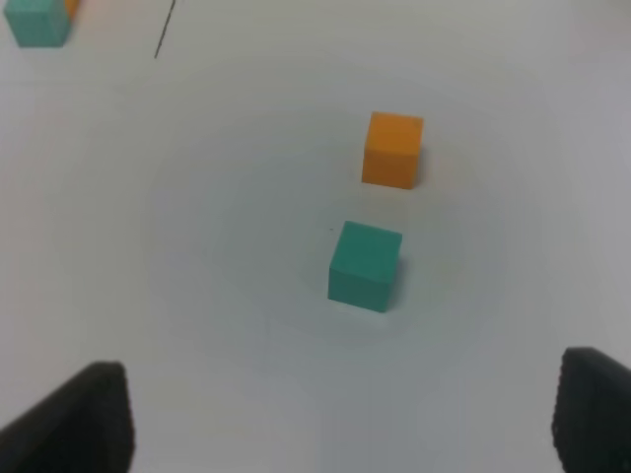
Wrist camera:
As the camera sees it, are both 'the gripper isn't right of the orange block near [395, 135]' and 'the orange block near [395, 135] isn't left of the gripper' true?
yes
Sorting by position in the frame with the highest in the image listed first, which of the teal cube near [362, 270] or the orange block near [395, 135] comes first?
the orange block
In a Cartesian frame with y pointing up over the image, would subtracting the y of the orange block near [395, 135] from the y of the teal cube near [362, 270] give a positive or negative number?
negative
